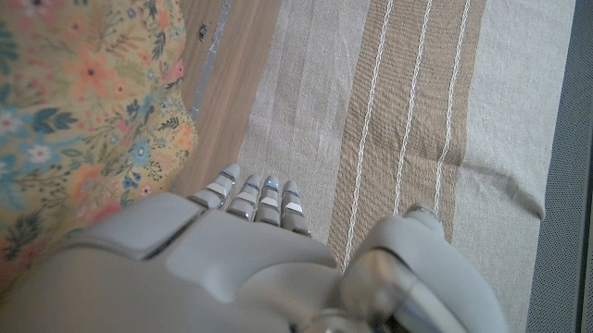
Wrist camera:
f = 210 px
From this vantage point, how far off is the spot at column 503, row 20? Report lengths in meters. 0.59m
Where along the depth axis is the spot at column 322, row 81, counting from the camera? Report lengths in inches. 21in
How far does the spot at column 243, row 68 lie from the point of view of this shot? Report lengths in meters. 0.36m
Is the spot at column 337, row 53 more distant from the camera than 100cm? no
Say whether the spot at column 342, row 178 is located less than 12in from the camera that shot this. no
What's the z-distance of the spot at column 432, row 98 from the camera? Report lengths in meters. 0.54m
